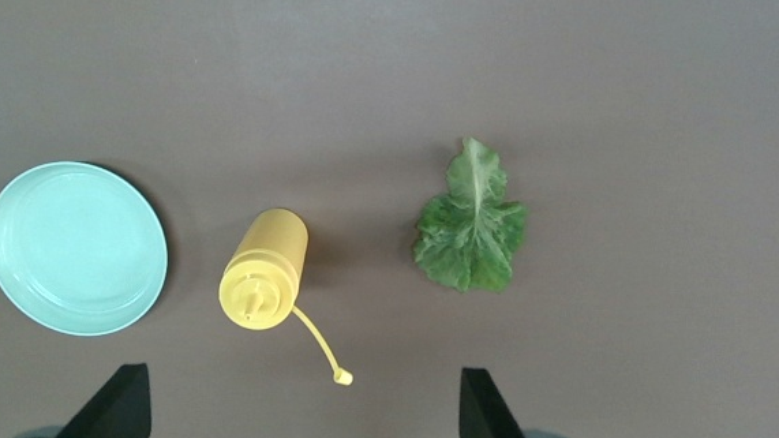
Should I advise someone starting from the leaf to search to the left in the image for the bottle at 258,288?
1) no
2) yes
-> 2
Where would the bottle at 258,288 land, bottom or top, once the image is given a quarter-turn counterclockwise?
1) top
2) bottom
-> 2
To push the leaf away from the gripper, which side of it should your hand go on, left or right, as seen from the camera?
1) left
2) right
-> 1
